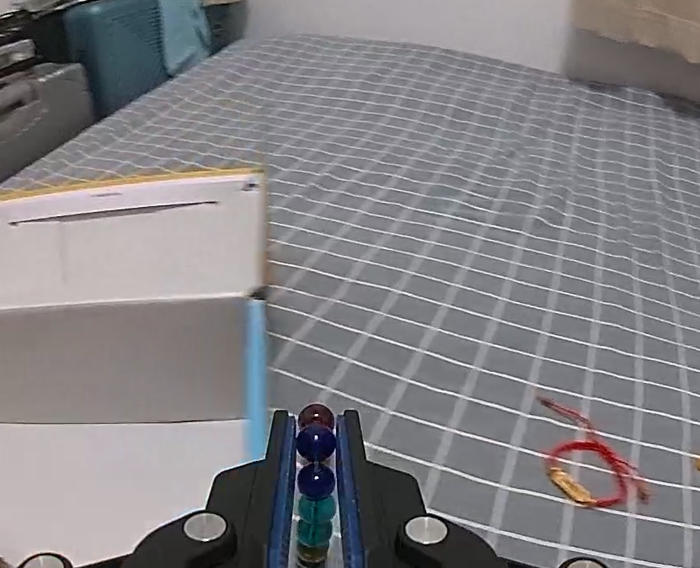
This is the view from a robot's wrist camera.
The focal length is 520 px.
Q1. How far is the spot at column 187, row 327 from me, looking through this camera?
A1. ~309 millimeters

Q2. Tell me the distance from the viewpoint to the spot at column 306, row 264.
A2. ~550 millimeters

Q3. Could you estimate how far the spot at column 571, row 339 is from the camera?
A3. ~462 millimeters

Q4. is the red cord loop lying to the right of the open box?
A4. yes, it's on the checked fabric to the right of the box.

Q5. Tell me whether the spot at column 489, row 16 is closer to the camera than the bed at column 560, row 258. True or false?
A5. false

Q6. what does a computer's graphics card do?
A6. it handles drawing the images that show up on the screen.

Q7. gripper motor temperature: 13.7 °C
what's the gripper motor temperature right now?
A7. 13.7 °C

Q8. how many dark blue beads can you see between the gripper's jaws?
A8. two dark blue beads

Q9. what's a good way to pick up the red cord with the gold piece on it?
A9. pinch the cord gently and lift slowly

